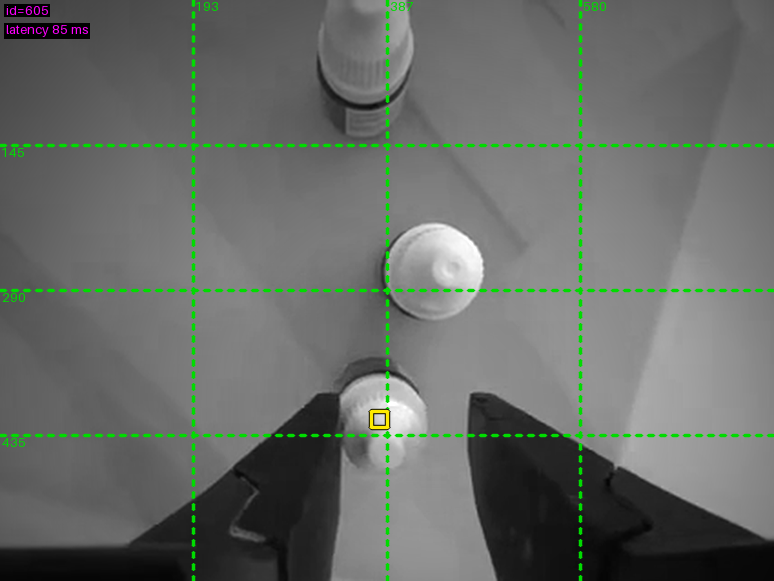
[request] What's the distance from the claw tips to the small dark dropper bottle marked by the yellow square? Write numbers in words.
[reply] One centimetre
